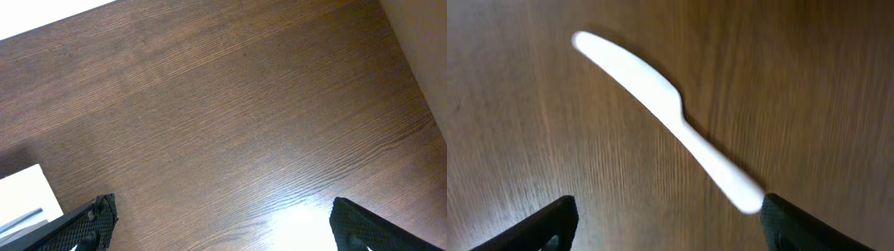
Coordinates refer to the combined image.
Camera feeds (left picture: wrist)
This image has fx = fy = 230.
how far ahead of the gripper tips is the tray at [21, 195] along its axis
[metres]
Approximately 0.167 m.
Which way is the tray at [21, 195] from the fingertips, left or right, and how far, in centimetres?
Looks like 27.7 cm to the left.
